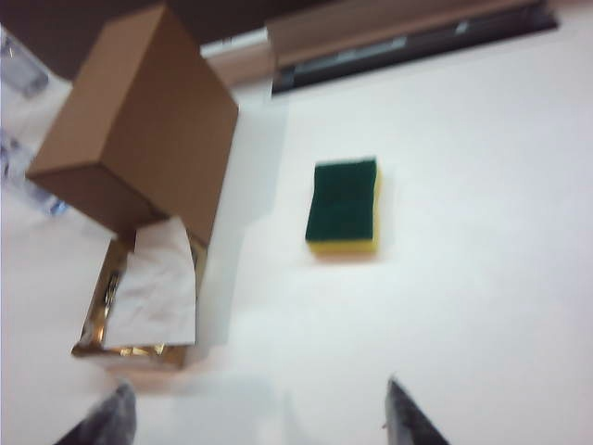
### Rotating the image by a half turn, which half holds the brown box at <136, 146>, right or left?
Right

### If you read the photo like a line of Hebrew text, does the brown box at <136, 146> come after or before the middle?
After

